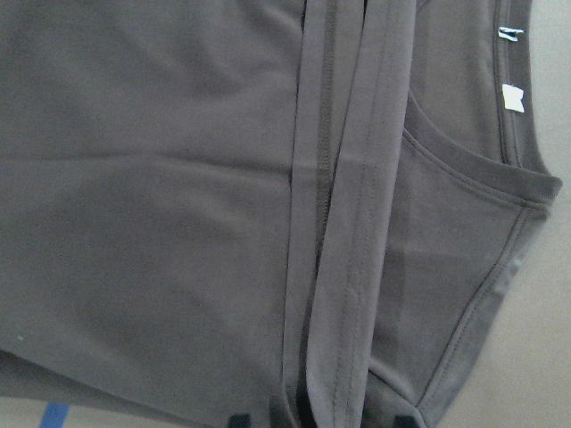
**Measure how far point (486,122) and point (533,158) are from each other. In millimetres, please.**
roughly 33 mm

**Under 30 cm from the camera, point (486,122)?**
yes

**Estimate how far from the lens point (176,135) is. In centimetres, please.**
roughly 23.3 cm

